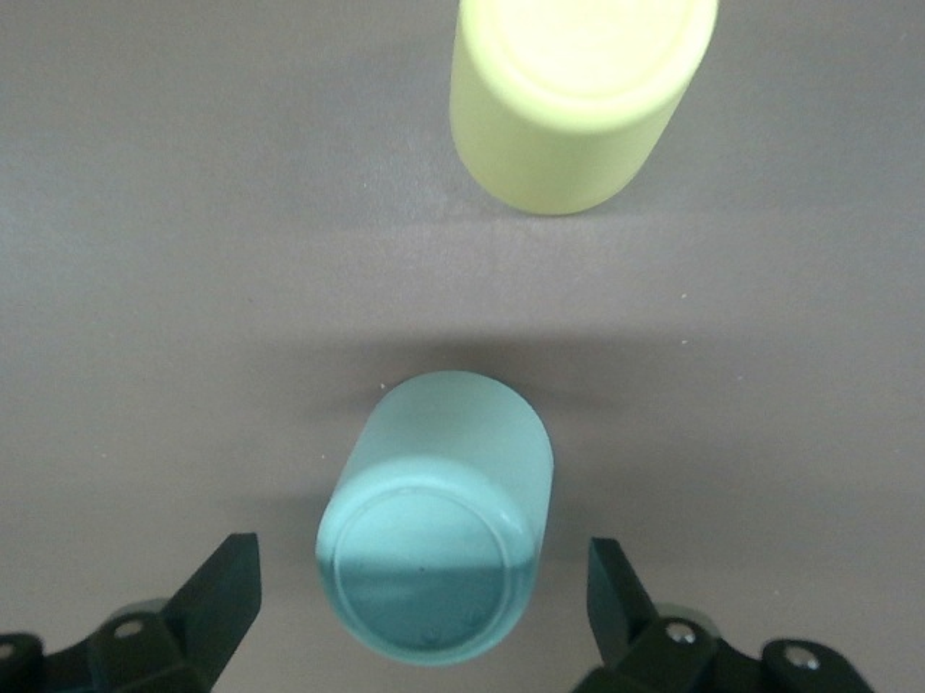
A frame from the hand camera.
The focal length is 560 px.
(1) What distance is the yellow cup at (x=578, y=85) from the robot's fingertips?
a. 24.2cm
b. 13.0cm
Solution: b
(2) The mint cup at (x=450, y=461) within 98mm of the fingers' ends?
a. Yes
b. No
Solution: a
